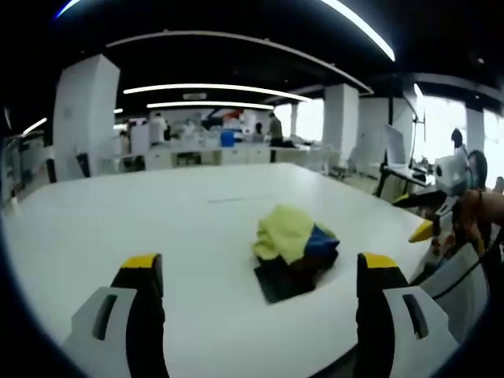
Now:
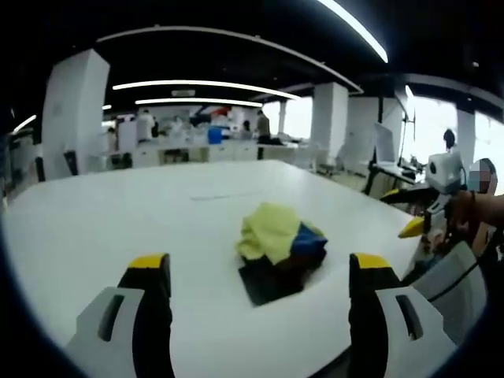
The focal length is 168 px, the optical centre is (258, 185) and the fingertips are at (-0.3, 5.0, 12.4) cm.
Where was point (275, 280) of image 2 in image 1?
[291, 281]
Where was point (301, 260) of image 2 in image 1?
[314, 260]
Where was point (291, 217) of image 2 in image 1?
[305, 219]
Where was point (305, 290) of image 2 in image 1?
[317, 289]
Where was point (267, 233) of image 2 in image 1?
[281, 234]
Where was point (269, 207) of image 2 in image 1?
[283, 209]
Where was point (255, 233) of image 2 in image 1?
[270, 234]
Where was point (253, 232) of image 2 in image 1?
[268, 234]
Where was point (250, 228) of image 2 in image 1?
[266, 230]
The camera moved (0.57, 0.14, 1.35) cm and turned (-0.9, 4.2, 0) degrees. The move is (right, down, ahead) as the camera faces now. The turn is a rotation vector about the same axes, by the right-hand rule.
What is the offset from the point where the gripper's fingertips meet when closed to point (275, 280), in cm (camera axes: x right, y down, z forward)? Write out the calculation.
Same point in image 1: (291, 281)
Lens distortion: too large to triangulate
Depth ≈ 26.3 cm
Right of the camera ≈ 3.1 cm
Down from the camera ≈ 17.0 cm
Offset = (right, down, depth) − fingertips = (3.1, 17.0, 26.3) − (-0.3, 5.0, 12.4) = (3.4, 12.0, 13.9) cm
Would the fingertips close on that exact spot? no
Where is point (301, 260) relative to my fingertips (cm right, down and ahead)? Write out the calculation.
Same point in image 1: (314, 260)
Lens distortion: too large to triangulate
Depth ≈ 26.4 cm
Right of the camera ≈ 7.5 cm
Down from the camera ≈ 13.0 cm
Offset = (right, down, depth) − fingertips = (7.5, 13.0, 26.4) − (-0.3, 5.0, 12.4) = (7.8, 8.0, 14.0) cm
Would the fingertips close on that exact spot? no
